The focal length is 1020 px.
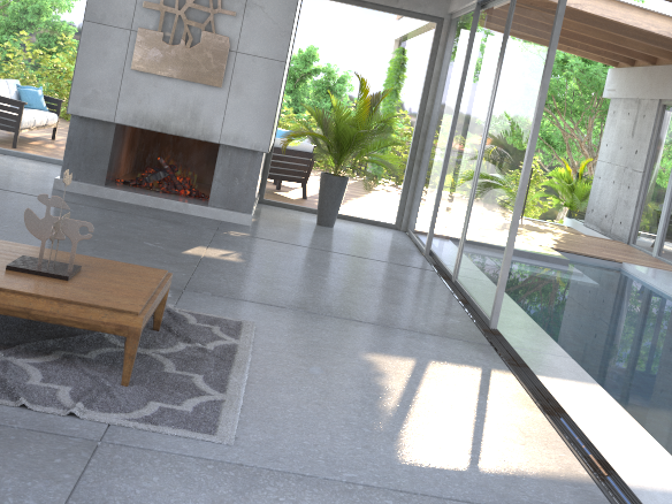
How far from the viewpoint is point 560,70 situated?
22.0m

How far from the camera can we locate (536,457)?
4.87 metres

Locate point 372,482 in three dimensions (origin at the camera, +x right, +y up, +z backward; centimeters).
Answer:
(15, -92, -416)

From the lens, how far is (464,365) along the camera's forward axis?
21.0 feet

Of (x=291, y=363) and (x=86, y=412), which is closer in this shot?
(x=86, y=412)

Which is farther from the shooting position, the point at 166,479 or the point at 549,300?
the point at 549,300

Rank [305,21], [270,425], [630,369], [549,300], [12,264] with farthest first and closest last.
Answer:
[305,21] > [549,300] > [630,369] > [12,264] > [270,425]

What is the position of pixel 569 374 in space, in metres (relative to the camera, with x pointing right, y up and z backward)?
(1.53, -0.80, -6.71)

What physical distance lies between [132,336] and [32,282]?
22.8 inches

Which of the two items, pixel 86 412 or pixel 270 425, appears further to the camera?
pixel 270 425

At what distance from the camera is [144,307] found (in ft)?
15.9

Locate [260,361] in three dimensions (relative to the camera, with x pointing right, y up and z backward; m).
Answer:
(-0.40, -0.59, -5.58)

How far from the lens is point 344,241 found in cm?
1080

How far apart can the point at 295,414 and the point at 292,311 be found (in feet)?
7.18

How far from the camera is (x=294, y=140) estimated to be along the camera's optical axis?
12.5m

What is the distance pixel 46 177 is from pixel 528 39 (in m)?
5.58

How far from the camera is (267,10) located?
1018cm

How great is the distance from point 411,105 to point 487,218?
431cm

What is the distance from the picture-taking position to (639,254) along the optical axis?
15.5 m

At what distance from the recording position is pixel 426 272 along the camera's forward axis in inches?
386

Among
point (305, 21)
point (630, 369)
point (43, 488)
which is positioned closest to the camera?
point (43, 488)

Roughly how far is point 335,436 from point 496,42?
5.86 m

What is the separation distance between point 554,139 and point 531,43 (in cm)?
3015
